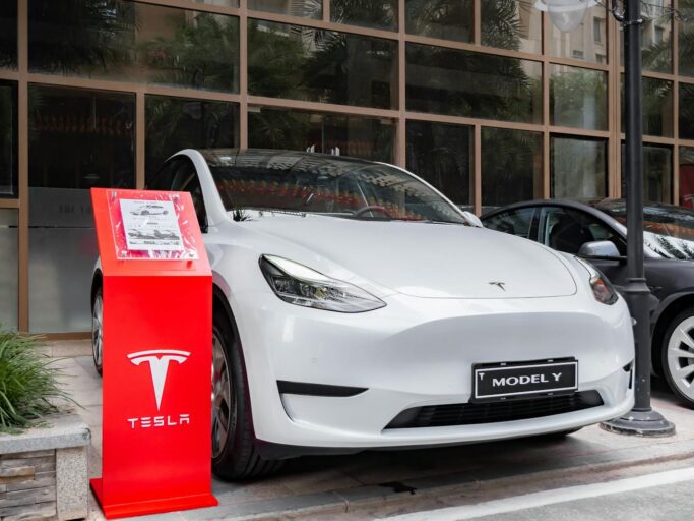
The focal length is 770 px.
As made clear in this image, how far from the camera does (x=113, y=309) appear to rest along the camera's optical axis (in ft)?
9.78

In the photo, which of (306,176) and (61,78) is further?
(61,78)

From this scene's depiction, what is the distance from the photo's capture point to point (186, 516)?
121 inches

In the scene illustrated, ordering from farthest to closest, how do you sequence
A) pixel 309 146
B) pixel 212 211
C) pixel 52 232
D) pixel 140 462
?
pixel 309 146 → pixel 52 232 → pixel 212 211 → pixel 140 462

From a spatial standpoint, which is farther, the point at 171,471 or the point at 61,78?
the point at 61,78

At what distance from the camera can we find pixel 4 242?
722 cm

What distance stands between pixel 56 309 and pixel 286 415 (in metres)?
5.12

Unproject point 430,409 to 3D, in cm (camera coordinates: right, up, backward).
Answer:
(32, -58, -299)

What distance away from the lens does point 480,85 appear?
1005 cm

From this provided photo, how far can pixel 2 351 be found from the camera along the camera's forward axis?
3.26 m

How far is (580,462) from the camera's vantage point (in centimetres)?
388

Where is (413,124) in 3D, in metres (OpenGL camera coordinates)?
(0.82, 1.68, -9.56)

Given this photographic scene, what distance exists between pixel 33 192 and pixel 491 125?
18.6ft

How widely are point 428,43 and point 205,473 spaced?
7561 millimetres

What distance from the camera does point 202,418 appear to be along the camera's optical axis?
3.19m

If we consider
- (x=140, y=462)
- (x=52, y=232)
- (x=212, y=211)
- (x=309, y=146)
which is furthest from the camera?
(x=309, y=146)

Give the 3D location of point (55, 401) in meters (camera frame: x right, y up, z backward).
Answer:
(-1.28, -0.62, -3.41)

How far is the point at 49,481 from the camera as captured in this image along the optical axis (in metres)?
2.95

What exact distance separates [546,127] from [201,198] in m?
7.32

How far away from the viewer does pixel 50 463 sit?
2.95 m

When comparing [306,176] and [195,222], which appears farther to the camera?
[306,176]

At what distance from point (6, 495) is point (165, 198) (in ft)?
4.32

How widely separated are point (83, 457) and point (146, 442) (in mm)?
241
